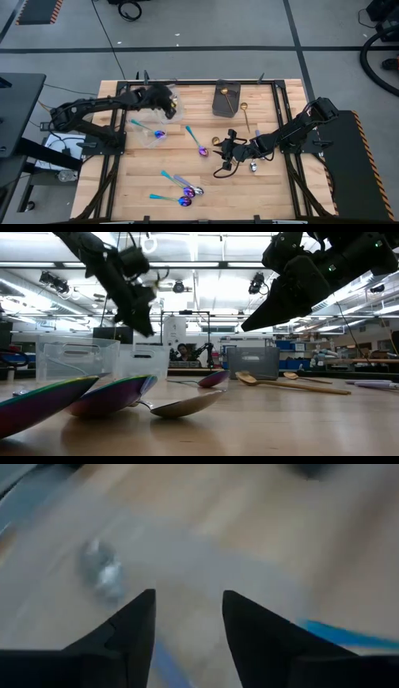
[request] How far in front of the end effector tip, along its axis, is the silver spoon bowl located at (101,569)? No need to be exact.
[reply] ~104 mm
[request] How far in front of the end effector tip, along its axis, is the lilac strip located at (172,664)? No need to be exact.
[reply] ~62 mm
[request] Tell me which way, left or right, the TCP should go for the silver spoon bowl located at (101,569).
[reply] Left
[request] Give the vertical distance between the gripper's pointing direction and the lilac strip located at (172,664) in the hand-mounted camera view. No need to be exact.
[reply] Down by 88 mm
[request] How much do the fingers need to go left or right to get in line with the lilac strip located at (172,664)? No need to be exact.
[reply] Left by 8 mm
